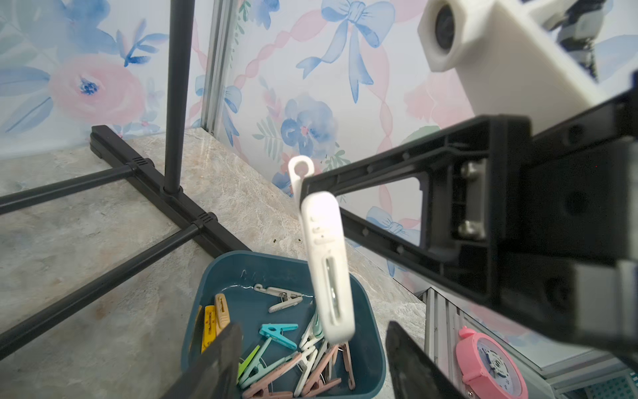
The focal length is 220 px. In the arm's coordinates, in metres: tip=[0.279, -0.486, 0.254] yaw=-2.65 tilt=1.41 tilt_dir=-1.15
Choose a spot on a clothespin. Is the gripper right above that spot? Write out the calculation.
Clothespin: at (291, 298)
Spot straight below the gripper: (314, 329)
Gap right in the picture ≈ 0.058 m, ignoring height (the point only appears left of the landing spot because of the viewpoint)
Gap up in the picture ≈ 0.161 m
Picture right, in the arm's axes = (cos(yaw), sin(yaw)) = (cos(-2.65), sin(-2.65)) = (-0.882, -0.472)
Picture up, in the arm's axes = (-sin(yaw), cos(yaw)) = (0.472, -0.882)
Move = gap right × picture right + gap up × picture up = 0.058 × (-0.882, -0.472) + 0.161 × (0.472, -0.882) = (0.025, -0.169) m
Target = tip + move = (0.279, -0.486) + (0.025, -0.169) = (0.304, -0.655) m
Distance to move = √(0.025² + (-0.169)²) = 0.171 m
Lined up (within 0.02 m)? 0.171 ≥ 0.02, so no
